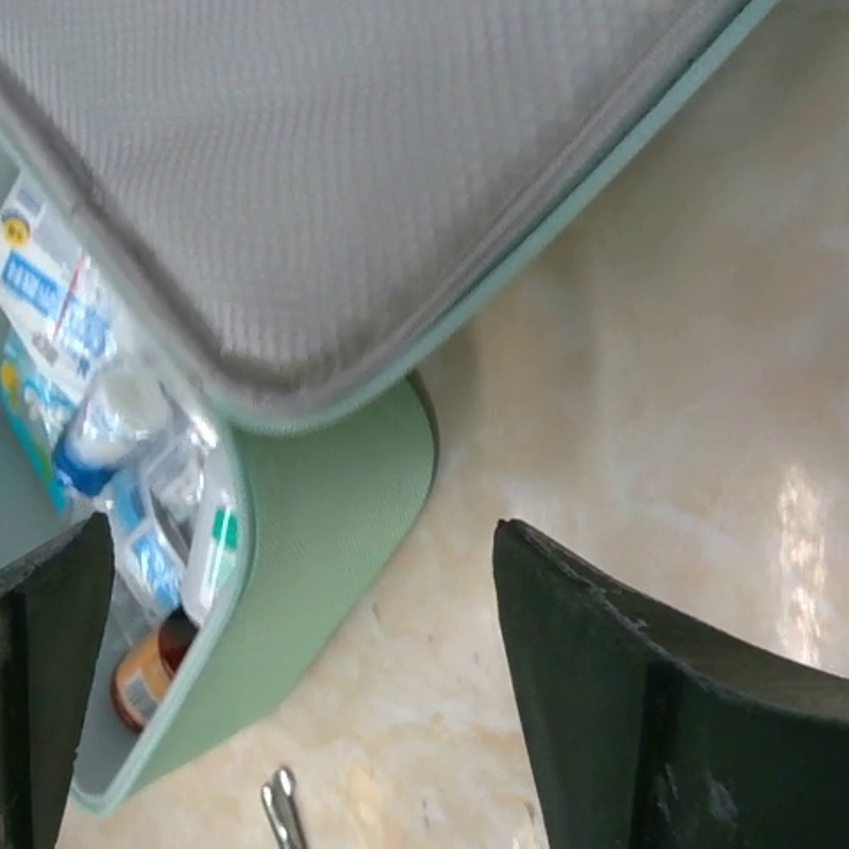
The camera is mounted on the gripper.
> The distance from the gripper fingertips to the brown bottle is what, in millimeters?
195
